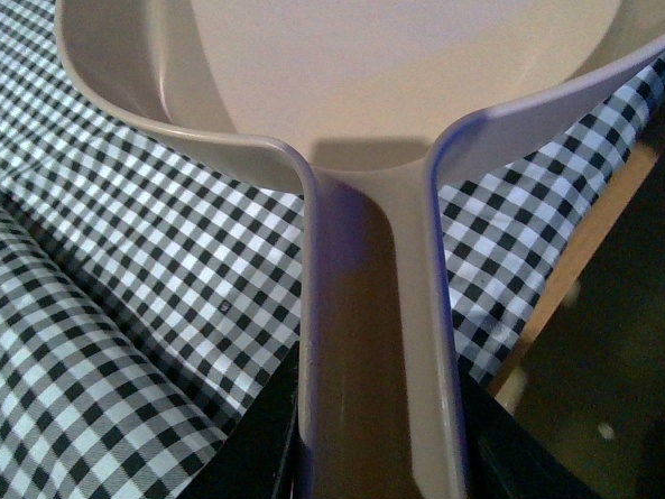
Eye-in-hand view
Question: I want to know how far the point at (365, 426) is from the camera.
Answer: 8.7 centimetres

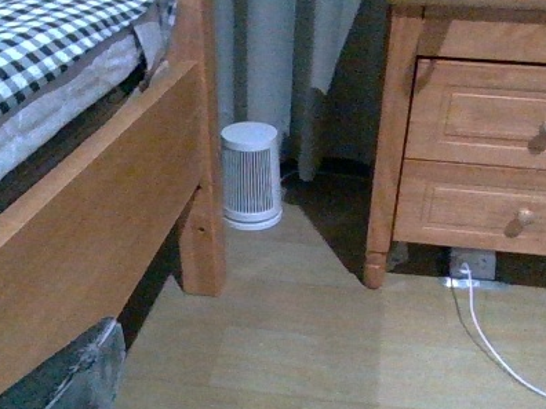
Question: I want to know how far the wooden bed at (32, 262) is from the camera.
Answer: 35.8 centimetres

